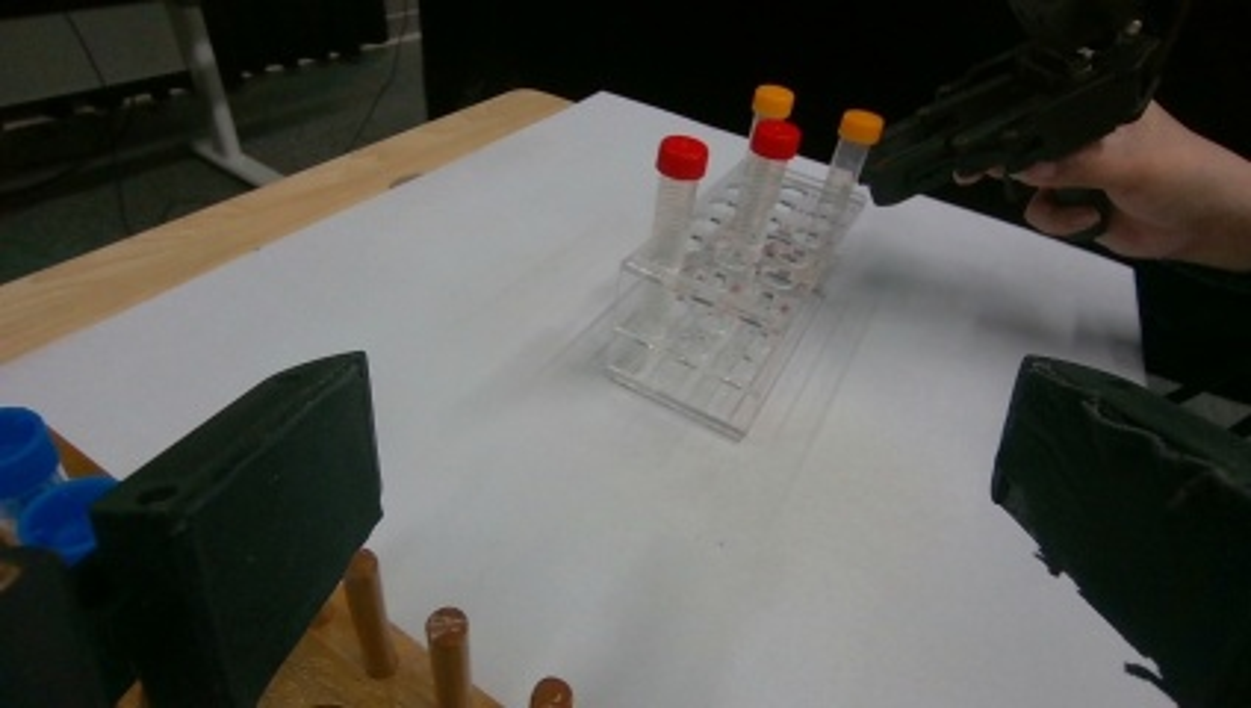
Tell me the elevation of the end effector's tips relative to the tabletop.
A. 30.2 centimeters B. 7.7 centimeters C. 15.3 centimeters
C

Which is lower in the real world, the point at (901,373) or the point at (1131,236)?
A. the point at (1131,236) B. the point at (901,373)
B

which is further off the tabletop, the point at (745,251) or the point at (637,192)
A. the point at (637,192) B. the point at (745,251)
B

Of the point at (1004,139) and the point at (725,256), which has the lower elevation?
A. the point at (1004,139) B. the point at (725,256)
B

